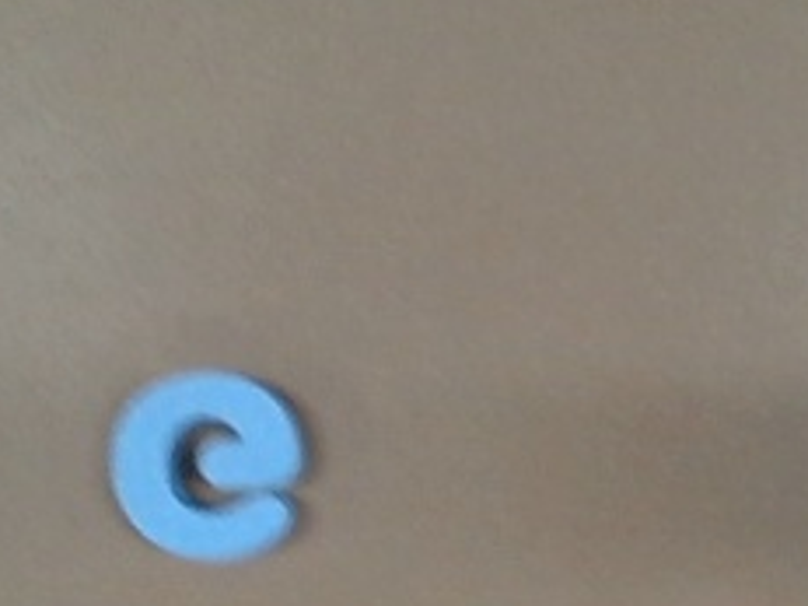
Operator: width check, the blue letter vs 1 cm: is it wider
(Y/N)
Robot: Y
Operator: What's the range from the camera to the blue letter?
Robot: I'd estimate 23.0 cm.
